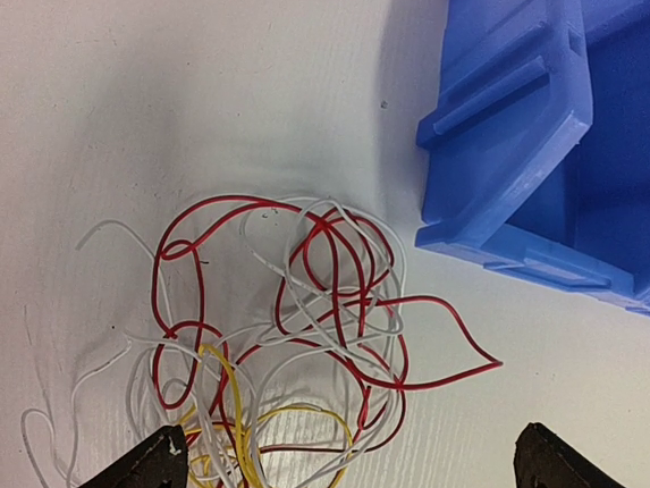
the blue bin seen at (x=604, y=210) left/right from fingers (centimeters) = right by 17.0
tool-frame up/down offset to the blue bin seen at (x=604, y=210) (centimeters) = up by 2.0
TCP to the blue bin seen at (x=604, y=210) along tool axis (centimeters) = 15.3
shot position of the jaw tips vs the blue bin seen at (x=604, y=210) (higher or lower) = lower
